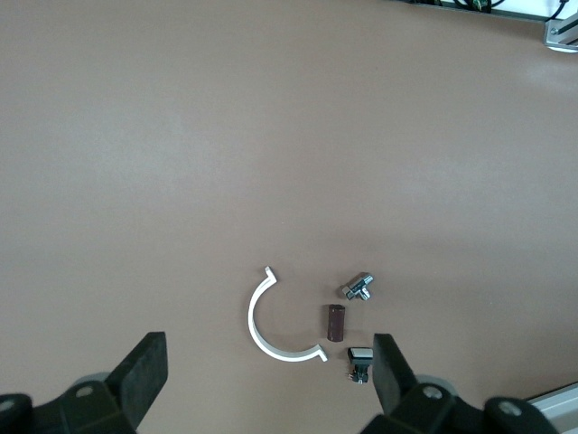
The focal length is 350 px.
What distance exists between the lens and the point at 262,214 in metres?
0.624

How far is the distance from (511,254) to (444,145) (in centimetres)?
24.6

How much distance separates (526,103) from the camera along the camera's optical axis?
0.639 meters

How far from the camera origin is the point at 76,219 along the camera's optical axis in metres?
0.605

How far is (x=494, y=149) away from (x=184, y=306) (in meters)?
0.635

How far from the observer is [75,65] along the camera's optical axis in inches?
23.01

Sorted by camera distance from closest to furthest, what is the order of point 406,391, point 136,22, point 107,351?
1. point 406,391
2. point 136,22
3. point 107,351

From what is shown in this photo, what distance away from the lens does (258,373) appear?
646 mm

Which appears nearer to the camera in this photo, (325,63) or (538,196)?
(325,63)

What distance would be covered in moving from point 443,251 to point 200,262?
44.7cm

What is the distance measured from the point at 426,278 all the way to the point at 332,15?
50.0 cm

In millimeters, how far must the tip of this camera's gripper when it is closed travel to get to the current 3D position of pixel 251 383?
542

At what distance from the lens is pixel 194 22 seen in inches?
23.30

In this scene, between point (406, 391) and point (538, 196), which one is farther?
point (538, 196)

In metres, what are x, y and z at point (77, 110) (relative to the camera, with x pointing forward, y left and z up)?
(0.590, 0.365, 0.187)

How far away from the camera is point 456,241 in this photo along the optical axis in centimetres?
65.0

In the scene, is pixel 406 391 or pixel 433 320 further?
pixel 433 320

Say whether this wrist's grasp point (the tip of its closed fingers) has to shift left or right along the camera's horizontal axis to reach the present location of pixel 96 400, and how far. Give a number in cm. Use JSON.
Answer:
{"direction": "left", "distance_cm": 4.9}

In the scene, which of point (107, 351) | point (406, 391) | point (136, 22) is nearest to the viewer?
point (406, 391)

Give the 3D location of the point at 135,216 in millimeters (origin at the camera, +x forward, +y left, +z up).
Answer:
(610, 273, 8)

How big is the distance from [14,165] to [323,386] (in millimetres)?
671

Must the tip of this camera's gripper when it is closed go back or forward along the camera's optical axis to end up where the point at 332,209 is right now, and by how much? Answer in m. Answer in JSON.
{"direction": "forward", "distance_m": 0.467}

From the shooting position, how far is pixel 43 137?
1.937 ft

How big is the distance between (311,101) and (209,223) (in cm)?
28.0

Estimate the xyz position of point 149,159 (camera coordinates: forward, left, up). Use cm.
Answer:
(60.4, 24.7, 10.6)

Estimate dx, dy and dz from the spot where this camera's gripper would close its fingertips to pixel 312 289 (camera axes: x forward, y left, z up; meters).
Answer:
(0.476, -0.047, -0.063)

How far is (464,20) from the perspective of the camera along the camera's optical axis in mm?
621
